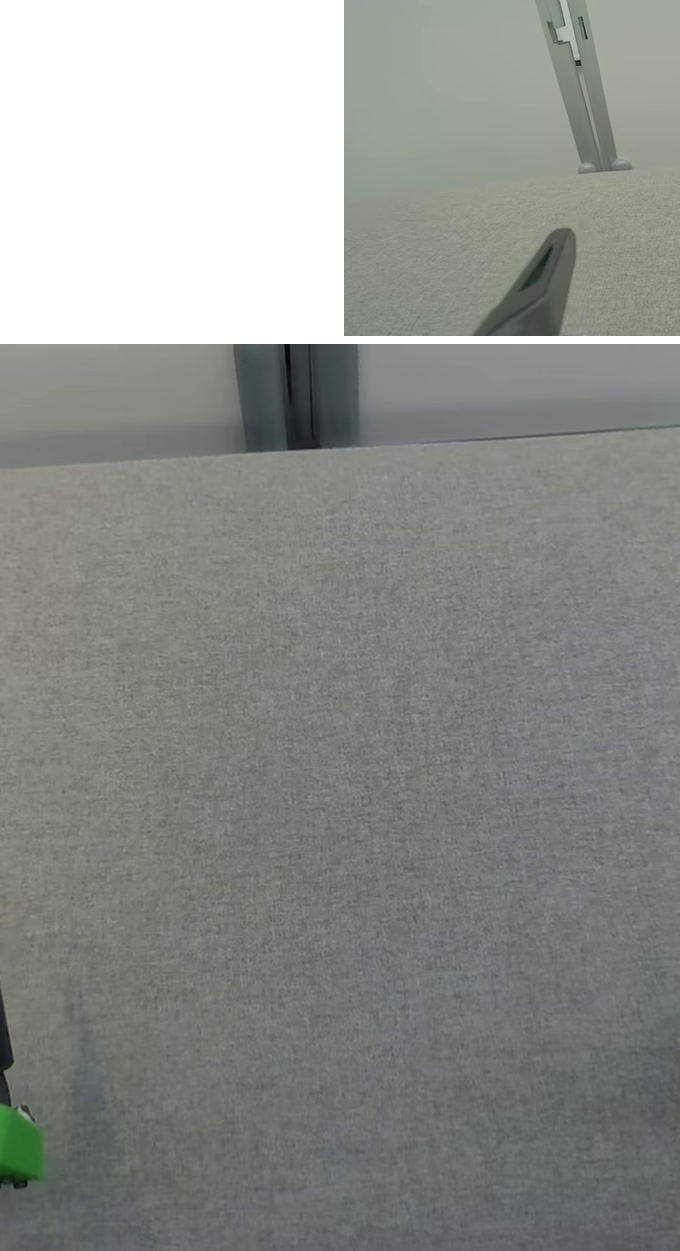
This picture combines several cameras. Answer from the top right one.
Of point (660, 229) and point (595, 175), the more remote from the camera is point (595, 175).
The z-distance from the camera to point (532, 189) is 44 cm.
The actual distance between point (595, 175) and point (532, 189) is close to 7 cm.
